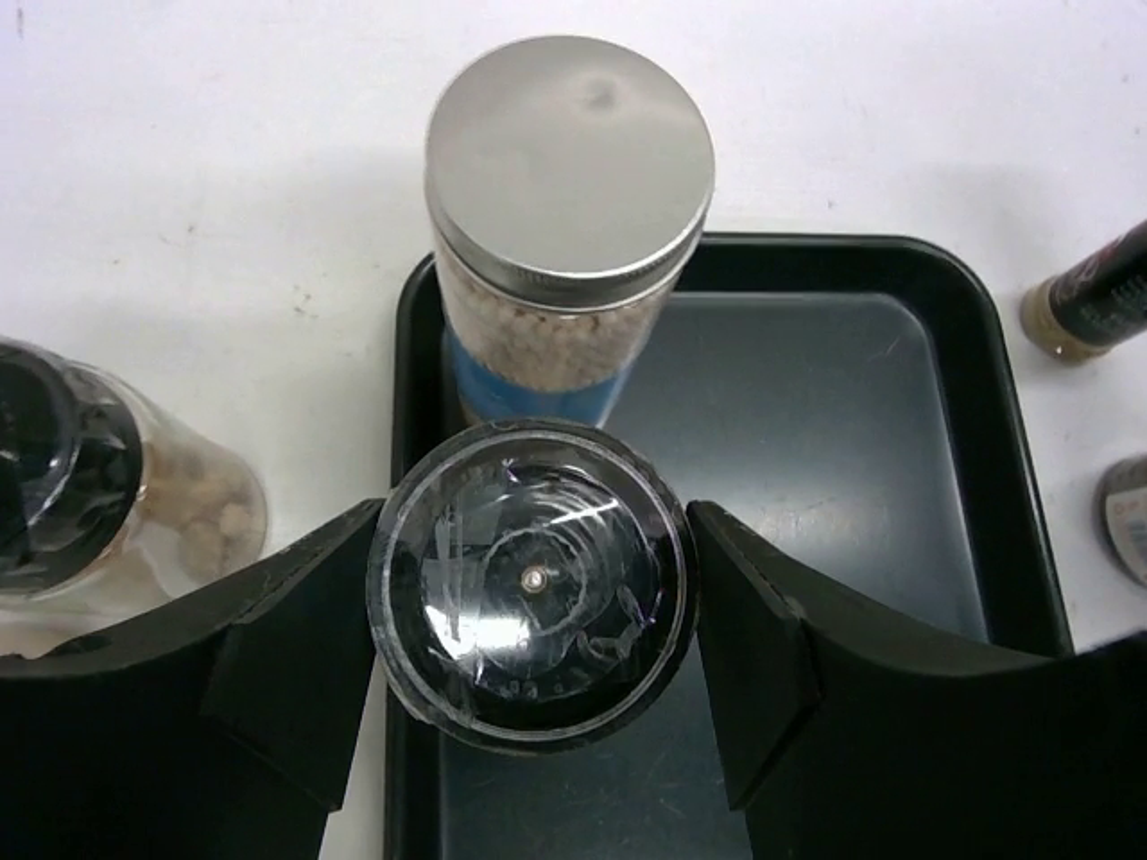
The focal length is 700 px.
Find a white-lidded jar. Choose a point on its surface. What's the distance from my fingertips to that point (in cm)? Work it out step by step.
Where the fingertips would meet: pixel (537, 517), depth ≈ 14.9 cm
White-lidded jar: pixel (570, 153), depth ≈ 13.7 cm
Forward = object depth - fingertip depth = 13.7 - 14.9 = -1.2 cm
Right of the fingertips ≈ 0.7 cm
Down from the fingertips ≈ -7.3 cm
Distance = √(forward² + right² + down²) = √((-1.2)² + 0.7² + (-7.3)²) = 7.4 cm
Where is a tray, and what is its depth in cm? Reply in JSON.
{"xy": [818, 389], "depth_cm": 29.1}
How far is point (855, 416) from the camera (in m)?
0.29
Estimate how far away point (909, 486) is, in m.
0.28
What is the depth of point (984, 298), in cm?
28.3
